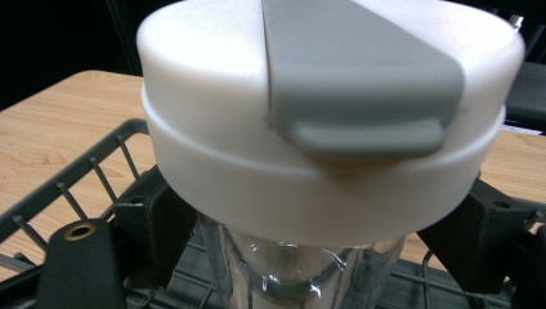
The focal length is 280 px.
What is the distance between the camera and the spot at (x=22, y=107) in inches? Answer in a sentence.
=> The spot at (x=22, y=107) lies at roughly 14.7 inches from the camera.
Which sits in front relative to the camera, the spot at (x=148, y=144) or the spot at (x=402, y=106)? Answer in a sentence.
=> Looking at the spot at (x=148, y=144) and the spot at (x=402, y=106), what sits nearer the lens is the spot at (x=402, y=106).
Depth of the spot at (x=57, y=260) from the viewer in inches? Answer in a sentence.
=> The spot at (x=57, y=260) appears at a camera distance of 2.1 inches.
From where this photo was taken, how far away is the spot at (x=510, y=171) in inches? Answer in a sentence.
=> The spot at (x=510, y=171) is at a depth of 11.0 inches.
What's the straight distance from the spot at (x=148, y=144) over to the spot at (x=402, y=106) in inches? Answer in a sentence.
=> The spot at (x=148, y=144) and the spot at (x=402, y=106) sit about 12.2 inches from each other.
